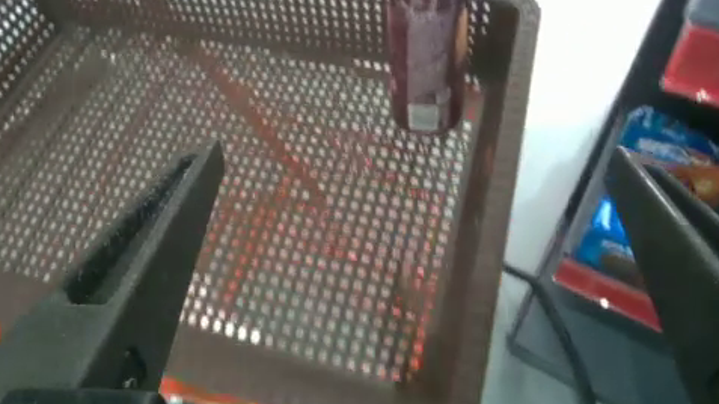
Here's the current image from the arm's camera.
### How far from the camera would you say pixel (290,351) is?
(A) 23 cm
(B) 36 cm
B

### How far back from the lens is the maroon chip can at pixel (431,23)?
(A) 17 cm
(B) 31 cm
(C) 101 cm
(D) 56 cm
B

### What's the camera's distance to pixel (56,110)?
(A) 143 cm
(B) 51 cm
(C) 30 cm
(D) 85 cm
B

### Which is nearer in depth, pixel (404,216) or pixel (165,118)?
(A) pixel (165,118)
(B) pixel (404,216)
B

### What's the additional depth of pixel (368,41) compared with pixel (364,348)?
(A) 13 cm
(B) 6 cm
A

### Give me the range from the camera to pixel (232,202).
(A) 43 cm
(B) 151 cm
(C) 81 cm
A

